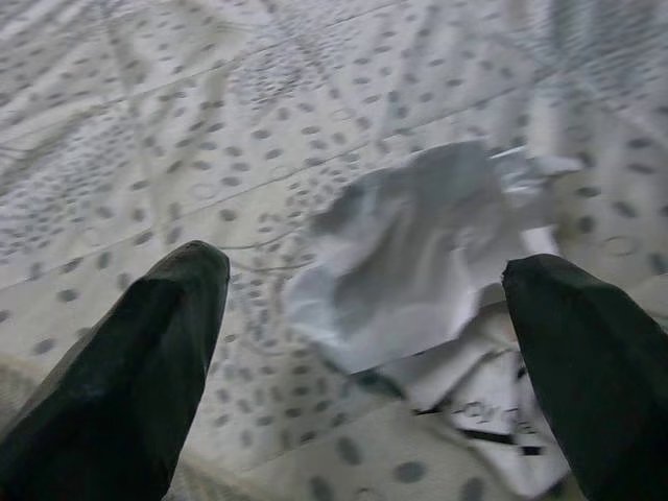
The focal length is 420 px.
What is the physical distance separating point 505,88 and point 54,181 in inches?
8.25

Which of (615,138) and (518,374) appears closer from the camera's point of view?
(518,374)

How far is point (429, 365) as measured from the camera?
10.9 centimetres

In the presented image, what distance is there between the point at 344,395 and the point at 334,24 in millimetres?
206

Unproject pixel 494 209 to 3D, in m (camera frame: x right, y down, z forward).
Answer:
(0.042, -0.010, 0.112)

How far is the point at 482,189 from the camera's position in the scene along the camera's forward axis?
0.109 metres

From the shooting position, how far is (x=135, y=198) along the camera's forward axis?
0.180 meters

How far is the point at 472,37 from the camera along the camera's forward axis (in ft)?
0.712

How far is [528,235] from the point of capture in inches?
5.11

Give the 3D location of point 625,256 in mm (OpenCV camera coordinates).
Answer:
(95, 3, 138)

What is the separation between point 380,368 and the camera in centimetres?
11.1

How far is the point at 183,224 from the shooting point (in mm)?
168

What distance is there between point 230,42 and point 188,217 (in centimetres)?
13.0

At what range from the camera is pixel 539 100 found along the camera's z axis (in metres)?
0.185

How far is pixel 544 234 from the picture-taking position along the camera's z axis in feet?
0.438

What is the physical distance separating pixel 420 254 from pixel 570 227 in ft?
0.242

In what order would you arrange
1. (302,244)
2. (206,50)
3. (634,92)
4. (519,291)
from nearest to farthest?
(519,291) → (302,244) → (634,92) → (206,50)

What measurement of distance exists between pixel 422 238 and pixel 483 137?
0.306 ft

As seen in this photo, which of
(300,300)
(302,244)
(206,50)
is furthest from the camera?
(206,50)

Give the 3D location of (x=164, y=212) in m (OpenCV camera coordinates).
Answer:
(-0.069, -0.014, 0.173)

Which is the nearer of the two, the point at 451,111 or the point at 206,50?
the point at 451,111

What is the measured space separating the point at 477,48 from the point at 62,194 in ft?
0.681
